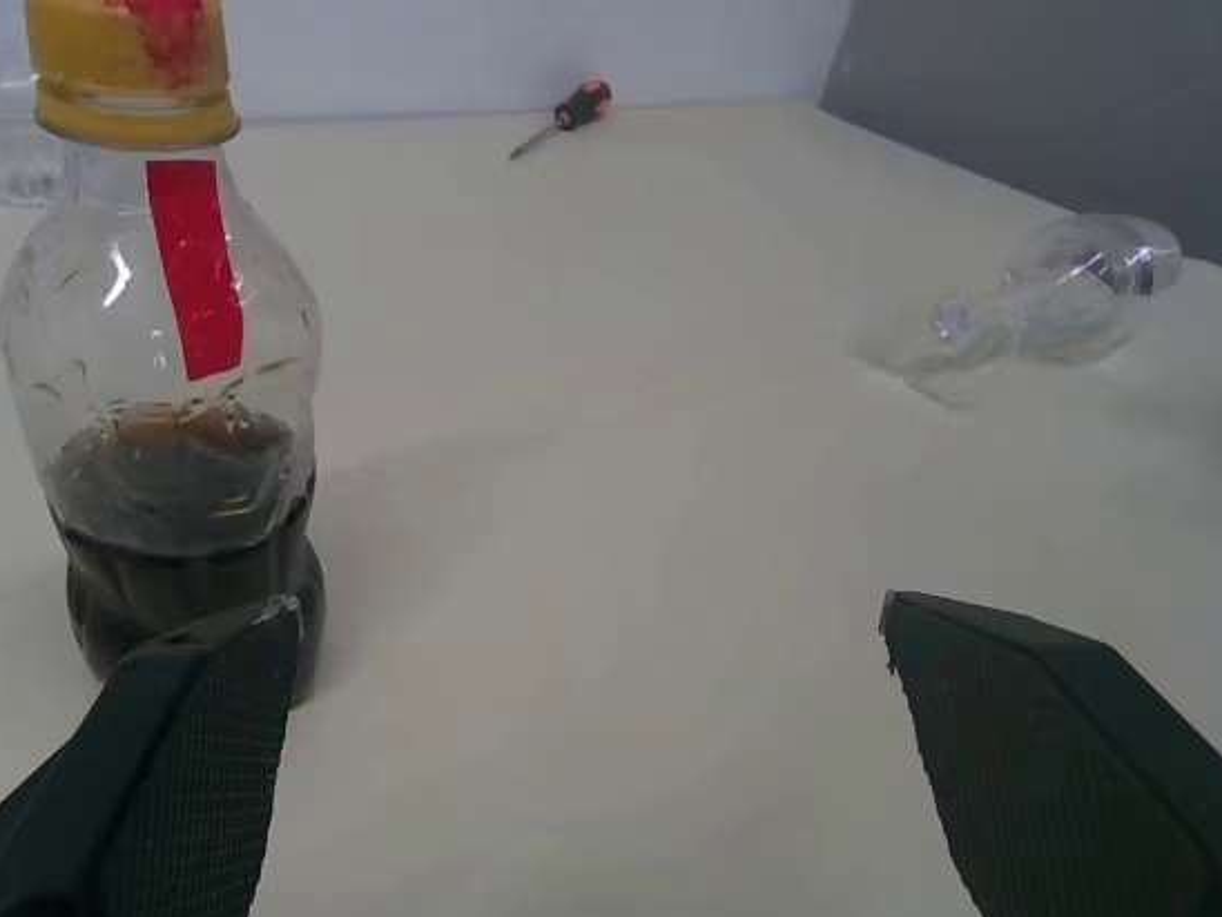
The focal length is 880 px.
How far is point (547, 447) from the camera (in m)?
0.332
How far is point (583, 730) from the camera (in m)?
0.234
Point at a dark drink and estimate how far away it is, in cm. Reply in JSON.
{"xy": [183, 538], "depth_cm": 17.6}
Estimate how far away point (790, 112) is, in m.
0.778
